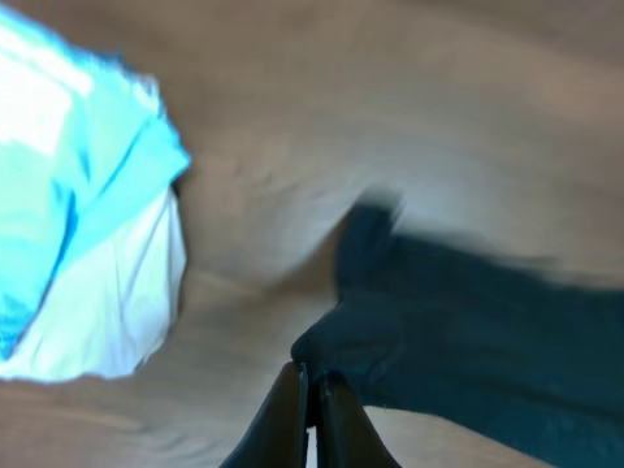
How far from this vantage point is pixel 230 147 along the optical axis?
1.542 ft

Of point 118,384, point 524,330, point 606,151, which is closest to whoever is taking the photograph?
point 118,384

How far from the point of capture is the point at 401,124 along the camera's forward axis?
48.8 centimetres

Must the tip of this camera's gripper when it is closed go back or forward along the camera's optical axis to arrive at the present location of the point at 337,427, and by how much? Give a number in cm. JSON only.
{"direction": "back", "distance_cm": 3.0}

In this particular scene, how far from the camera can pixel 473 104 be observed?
1.634 ft

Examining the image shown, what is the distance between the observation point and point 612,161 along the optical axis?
503mm

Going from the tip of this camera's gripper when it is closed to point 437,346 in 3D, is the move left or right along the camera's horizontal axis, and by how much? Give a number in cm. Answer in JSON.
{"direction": "right", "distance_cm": 13.7}

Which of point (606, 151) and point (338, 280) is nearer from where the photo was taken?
point (338, 280)

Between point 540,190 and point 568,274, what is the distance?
0.103 m

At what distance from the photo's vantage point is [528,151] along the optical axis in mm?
497

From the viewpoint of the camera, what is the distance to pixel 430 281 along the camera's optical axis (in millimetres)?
470

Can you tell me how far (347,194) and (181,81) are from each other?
0.226 meters

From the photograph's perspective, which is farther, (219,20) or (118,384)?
(219,20)

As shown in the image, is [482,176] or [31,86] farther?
[482,176]

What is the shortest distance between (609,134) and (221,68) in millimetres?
470

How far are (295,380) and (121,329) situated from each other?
33.1cm

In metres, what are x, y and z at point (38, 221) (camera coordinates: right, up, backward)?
(-0.209, 0.009, -0.322)

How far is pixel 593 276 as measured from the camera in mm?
485

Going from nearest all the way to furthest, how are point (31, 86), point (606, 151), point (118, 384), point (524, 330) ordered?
point (31, 86), point (118, 384), point (524, 330), point (606, 151)

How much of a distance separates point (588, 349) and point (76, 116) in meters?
0.562

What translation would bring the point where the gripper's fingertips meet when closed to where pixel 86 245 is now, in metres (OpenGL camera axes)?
(-0.188, 0.025, -0.257)

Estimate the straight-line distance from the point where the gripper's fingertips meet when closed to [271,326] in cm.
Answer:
36.4

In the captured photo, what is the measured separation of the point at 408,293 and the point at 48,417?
39.4 cm

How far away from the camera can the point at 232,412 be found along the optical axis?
1.436 ft

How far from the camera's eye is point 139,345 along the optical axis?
1.219 ft

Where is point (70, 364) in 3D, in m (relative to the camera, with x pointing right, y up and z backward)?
(-0.204, -0.111, -0.356)

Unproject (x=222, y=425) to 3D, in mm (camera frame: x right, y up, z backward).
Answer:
(-92, -199, -436)
